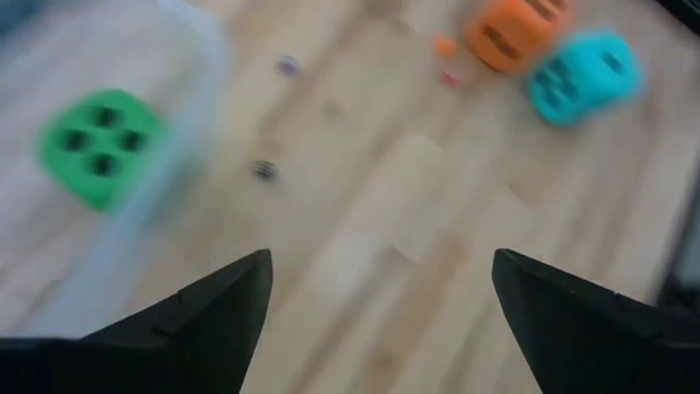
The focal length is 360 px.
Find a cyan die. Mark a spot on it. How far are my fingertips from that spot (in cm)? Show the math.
Where the fingertips would meet: pixel (386, 261), depth ≈ 11.0 cm
Cyan die: pixel (588, 77), depth ≈ 38.1 cm
Ahead = object depth - fingertip depth = 38.1 - 11.0 = 27.1 cm
Right of the fingertips ≈ 24.6 cm
Down from the fingertips ≈ -15.2 cm
Distance = √(ahead² + right² + down²) = √(27.1² + 24.6² + (-15.2)²) = 39.6 cm
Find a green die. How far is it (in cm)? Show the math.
Location: (103, 137)
Opposite edges: (66, 186), (133, 96)
Span in the image = √((133 - 66)² + (186 - 96)²) = 112 px
Actual span ≈ 7.9 cm
Distance = focal length · actual span / span in the image = 360 · 7.9 / 112 = 25.4 cm
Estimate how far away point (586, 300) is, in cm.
7.1
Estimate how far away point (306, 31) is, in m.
0.399
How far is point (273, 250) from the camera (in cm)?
34.1
